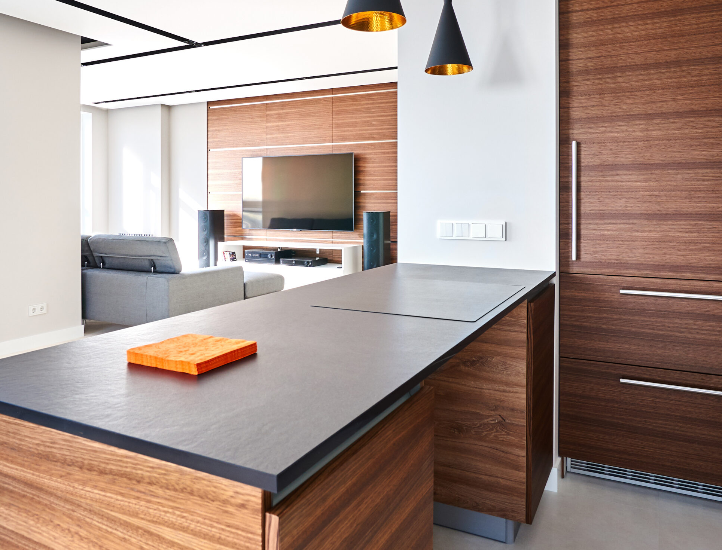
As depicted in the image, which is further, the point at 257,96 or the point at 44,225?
the point at 257,96

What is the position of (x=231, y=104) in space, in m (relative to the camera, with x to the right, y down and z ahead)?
(-1.79, -2.36, 7.49)

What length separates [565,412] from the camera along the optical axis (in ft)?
7.22

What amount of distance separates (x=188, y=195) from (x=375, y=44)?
4.21 meters

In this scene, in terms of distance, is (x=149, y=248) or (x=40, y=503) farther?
(x=149, y=248)

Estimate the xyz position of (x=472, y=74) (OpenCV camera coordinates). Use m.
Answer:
(0.46, -0.82, 2.20)

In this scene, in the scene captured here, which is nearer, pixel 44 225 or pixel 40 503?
pixel 40 503

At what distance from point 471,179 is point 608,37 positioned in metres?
0.72

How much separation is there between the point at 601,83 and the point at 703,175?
0.49 meters

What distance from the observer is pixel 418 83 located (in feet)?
7.58

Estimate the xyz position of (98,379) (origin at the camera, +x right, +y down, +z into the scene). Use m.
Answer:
(-0.41, 0.16, 0.87)

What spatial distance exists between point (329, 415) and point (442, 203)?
1.72 meters

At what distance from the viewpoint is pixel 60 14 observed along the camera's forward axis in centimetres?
388

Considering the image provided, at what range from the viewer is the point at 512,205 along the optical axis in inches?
85.5

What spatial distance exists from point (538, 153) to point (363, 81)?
474cm

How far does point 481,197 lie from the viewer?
7.32 feet

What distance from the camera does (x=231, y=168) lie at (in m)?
7.60

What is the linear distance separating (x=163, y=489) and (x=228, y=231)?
24.0 feet

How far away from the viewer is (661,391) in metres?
2.03

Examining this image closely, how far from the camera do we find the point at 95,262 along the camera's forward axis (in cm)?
489

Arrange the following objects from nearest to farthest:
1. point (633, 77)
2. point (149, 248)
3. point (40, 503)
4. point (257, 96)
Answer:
1. point (40, 503)
2. point (633, 77)
3. point (149, 248)
4. point (257, 96)

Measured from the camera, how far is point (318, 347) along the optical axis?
1055mm

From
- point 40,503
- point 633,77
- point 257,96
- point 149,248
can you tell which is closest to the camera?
point 40,503
